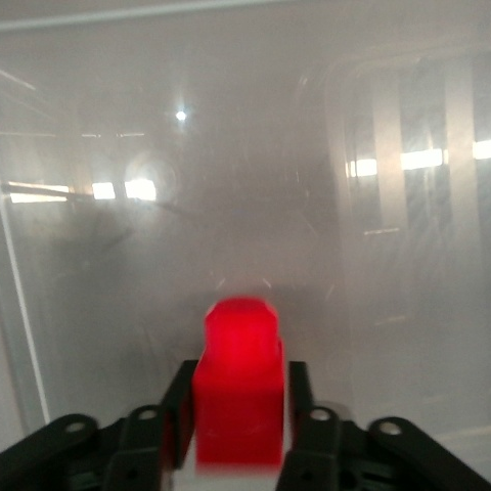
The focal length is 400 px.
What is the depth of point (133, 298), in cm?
16.9
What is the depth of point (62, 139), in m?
0.160
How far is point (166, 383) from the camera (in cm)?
17.4
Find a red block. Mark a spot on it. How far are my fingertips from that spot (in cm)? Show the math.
Where the fingertips would meet: pixel (243, 399), depth ~ 16.4 cm
Red block: pixel (239, 348), depth ~ 13.7 cm
Ahead = object depth - fingertip depth = 13.7 - 16.4 = -2.7 cm
Right of the fingertips ~ 0.1 cm
Down from the fingertips ~ -2.8 cm
Distance = sqrt(ahead**2 + right**2 + down**2) = sqrt((-2.7)**2 + 0.1**2 + (-2.8)**2) = 3.9 cm
